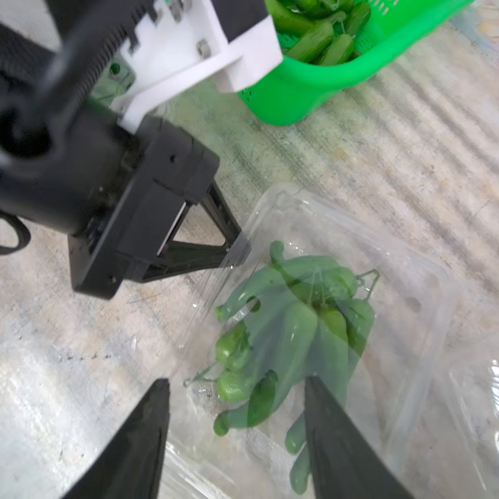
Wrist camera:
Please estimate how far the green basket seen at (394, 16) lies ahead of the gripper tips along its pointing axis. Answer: Close to 31.5 centimetres.
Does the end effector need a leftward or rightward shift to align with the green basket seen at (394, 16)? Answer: Right, as far as I can tell.
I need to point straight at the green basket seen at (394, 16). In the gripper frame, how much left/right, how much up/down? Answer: The gripper should go 17.1 centimetres to the right and 15.5 centimetres up.
